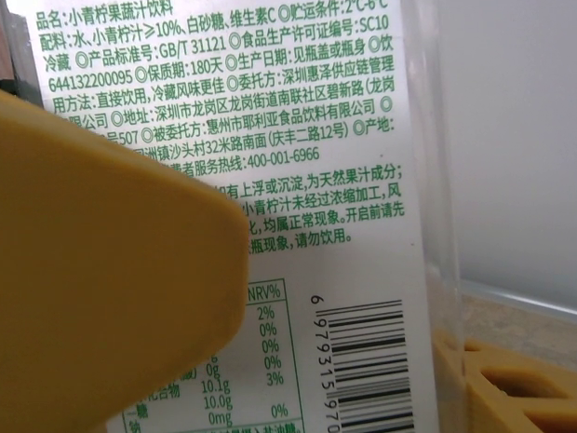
camera range to the spot at (574, 260): 57.1 cm.
foreground pick, the spot at (525, 155) vs the spot at (193, 46): The spot at (193, 46).
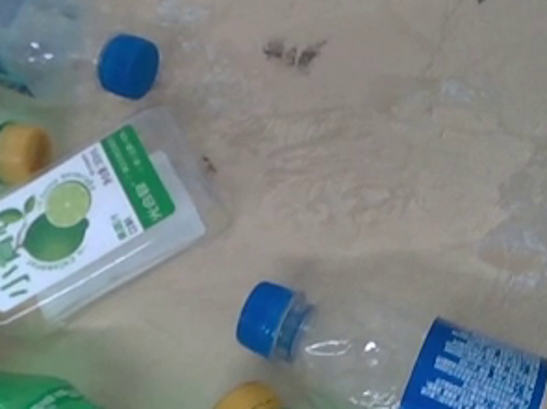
camera range to the spot at (518, 341): 32.1 cm.
